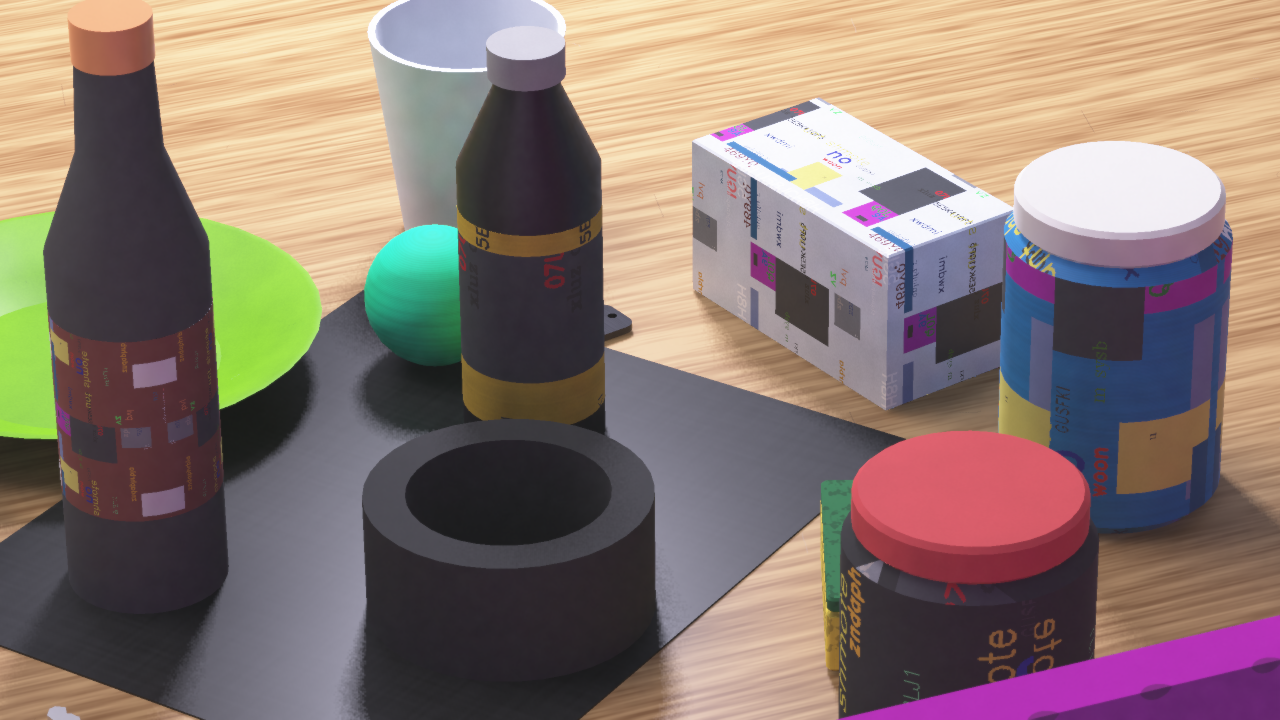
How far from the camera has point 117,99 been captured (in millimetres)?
1723

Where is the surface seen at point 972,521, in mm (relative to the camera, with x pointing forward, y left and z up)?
(1657, -113, -55)

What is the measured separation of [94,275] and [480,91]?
0.300 metres

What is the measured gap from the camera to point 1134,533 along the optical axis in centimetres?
185.4

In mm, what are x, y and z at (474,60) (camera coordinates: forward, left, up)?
(2075, 70, 127)

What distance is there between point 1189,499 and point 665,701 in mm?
232

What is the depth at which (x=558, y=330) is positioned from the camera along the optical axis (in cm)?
187.6

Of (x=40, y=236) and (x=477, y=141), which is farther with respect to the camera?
(x=40, y=236)

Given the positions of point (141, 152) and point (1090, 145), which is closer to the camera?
point (141, 152)

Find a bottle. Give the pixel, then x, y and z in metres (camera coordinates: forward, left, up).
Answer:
(132,338), at (1.753, 0.182, 0.008)

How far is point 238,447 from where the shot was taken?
1.916 meters

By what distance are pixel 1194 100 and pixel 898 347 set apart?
311 millimetres

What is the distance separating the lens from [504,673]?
1.765 m

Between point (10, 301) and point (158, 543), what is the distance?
0.247 metres

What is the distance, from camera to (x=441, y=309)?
1936 millimetres

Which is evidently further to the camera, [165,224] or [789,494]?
[789,494]

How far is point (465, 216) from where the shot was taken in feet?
6.120

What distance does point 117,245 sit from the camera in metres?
1.739

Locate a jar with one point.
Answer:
[1119, 325]
